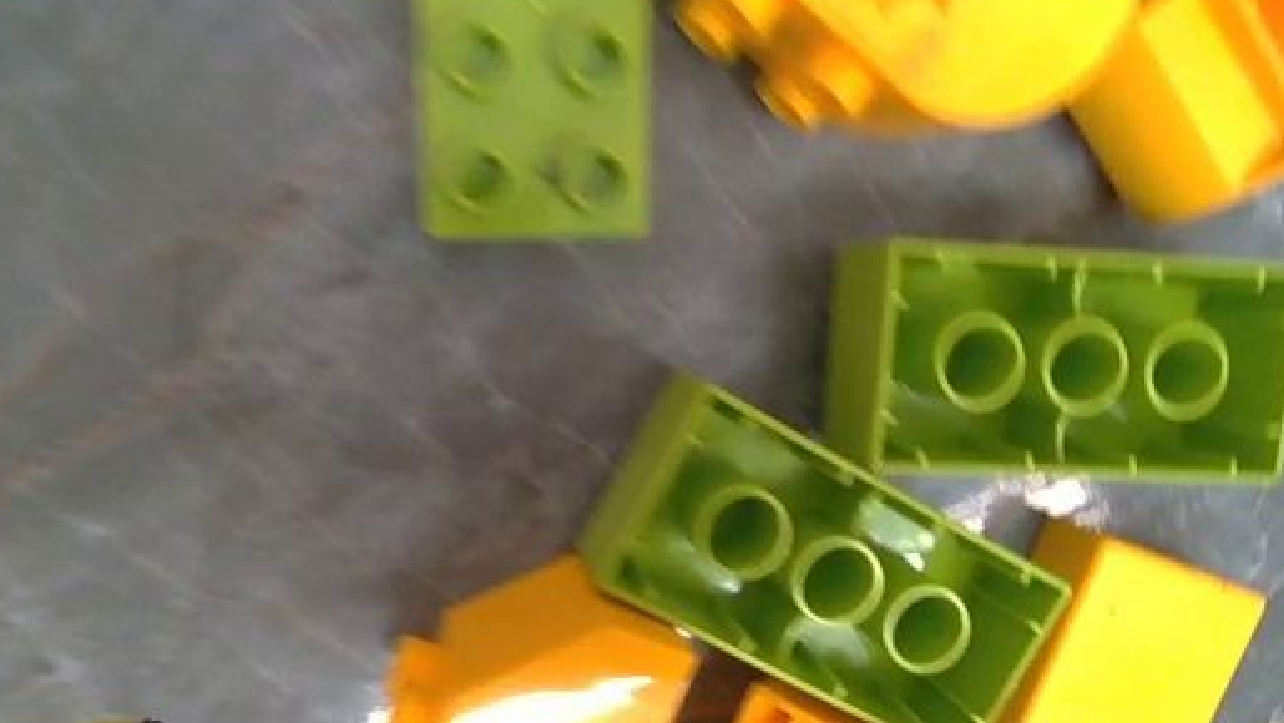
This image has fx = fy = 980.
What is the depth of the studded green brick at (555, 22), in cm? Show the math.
Actual span ≈ 3.2 cm
Edges: (415, 22), (649, 22)
Apparent span = 649 − 415 = 234 px
Depth = focal length × actual span / apparent span = 980 × 3.2 / 234 = 13.4 cm
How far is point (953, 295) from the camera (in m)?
0.14
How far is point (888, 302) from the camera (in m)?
0.13
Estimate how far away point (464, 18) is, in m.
0.13
